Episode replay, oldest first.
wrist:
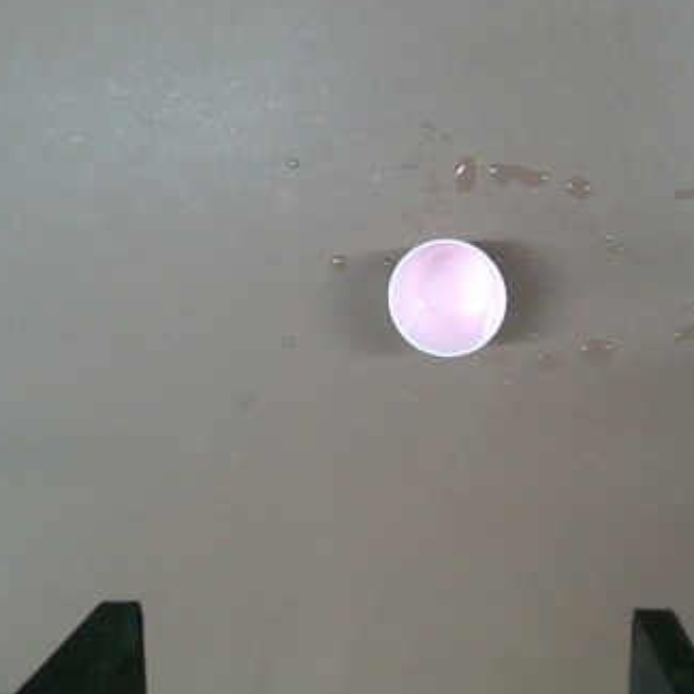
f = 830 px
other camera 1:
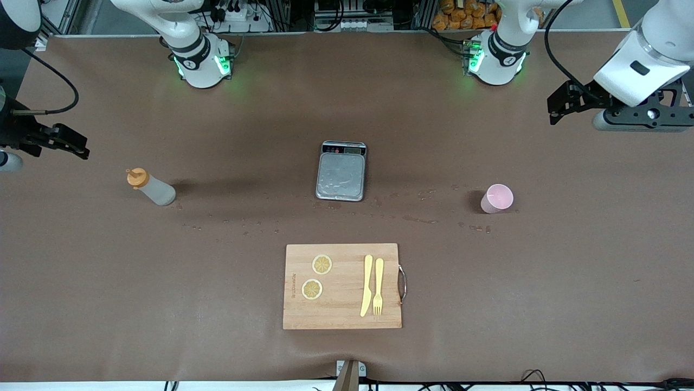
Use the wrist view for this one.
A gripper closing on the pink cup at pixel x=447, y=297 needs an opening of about 3.1 inches.
